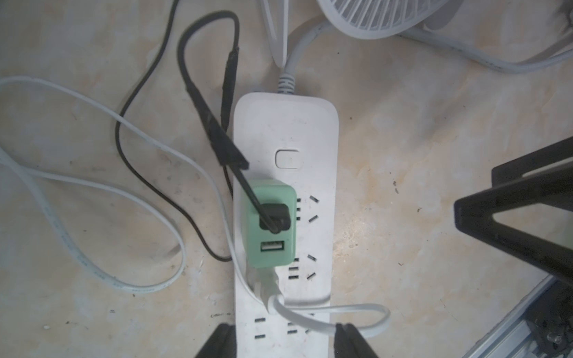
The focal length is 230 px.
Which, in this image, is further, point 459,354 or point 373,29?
point 459,354

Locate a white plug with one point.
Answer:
[265,284]

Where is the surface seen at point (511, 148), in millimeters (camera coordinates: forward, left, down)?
(242, -222, -28)

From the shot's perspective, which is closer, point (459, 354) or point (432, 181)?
point (432, 181)

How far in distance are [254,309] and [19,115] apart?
0.19 meters

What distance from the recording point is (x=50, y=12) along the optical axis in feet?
0.46

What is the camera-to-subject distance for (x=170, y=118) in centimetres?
16.2

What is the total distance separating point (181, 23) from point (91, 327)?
0.713ft

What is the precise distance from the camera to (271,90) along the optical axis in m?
0.18

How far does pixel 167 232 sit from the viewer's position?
16.8 centimetres

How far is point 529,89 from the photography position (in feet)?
0.79

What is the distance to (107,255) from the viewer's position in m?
0.16

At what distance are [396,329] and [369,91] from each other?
0.21m

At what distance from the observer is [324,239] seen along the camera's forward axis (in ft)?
0.54

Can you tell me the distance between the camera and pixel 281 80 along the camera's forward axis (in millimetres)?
167

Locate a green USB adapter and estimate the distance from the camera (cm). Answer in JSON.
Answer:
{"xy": [271, 258], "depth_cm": 10.9}

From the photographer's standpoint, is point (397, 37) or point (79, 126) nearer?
point (79, 126)

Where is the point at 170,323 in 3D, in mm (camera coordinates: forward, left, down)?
(174, 93, 109)

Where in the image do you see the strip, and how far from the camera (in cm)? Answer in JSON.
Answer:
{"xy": [284, 141], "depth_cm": 15.2}

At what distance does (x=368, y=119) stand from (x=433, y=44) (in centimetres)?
8.3
